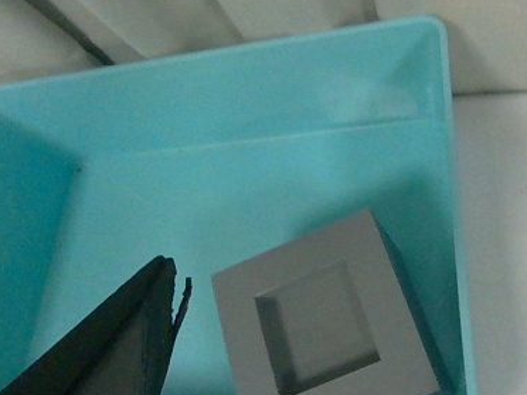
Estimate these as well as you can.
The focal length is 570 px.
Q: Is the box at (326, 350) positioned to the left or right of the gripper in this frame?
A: left
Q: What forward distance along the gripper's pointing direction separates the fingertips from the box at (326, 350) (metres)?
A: 0.10
